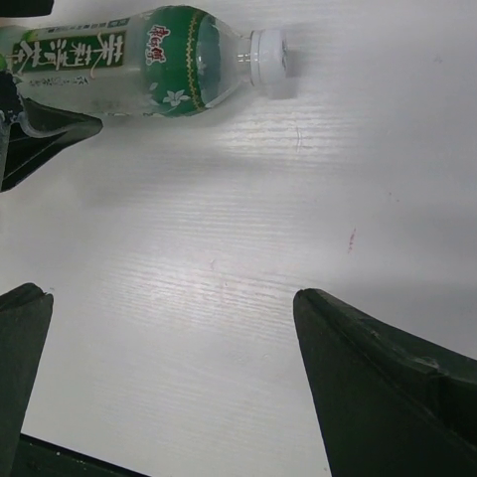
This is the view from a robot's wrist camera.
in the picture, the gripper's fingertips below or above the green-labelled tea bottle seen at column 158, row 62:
below
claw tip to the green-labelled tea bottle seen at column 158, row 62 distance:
5.8 inches
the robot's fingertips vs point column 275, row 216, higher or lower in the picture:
lower
